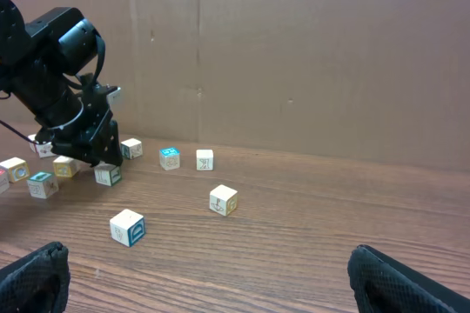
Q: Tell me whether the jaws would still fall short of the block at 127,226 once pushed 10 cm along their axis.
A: Yes.
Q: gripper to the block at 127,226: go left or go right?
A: I'd say left.
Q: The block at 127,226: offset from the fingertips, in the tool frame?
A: It's 10.7 cm left, 14.8 cm down and 20.1 cm forward in the gripper's frame.
